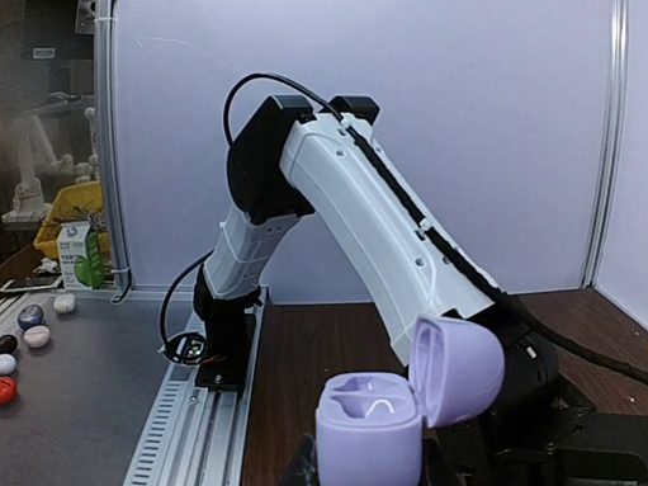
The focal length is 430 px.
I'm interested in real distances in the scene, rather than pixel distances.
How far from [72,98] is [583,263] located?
1.195 meters

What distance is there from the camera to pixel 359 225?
0.882ft

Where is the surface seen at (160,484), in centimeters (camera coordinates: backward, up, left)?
(-38.9, -25.6, 17.9)

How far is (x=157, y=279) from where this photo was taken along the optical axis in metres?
0.822

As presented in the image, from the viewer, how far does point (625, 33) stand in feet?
2.200

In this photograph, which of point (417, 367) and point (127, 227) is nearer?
point (417, 367)

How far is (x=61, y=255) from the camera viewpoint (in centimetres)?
78.0

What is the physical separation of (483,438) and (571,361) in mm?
497

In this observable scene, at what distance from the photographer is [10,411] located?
17.90 inches

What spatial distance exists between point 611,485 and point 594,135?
0.827 m

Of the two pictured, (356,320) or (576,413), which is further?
(356,320)

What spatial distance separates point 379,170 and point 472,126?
1.836ft

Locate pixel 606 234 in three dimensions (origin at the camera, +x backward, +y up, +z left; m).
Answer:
(-0.816, 0.016, -0.629)

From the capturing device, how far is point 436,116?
0.743 m

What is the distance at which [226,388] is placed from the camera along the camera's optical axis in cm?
54.6

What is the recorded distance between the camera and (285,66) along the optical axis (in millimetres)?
701

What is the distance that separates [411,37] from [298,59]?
20.4cm

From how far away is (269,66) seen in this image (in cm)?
69.9

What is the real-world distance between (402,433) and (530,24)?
0.855 m

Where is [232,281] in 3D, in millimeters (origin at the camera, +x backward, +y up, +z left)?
(-513, -46, 111)

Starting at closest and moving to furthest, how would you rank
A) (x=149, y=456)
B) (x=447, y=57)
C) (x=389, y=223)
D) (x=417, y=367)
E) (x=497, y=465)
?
(x=417, y=367) → (x=497, y=465) → (x=389, y=223) → (x=149, y=456) → (x=447, y=57)

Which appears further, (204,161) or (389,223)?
(204,161)

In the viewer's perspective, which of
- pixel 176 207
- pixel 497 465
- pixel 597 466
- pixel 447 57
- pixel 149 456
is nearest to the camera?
pixel 597 466
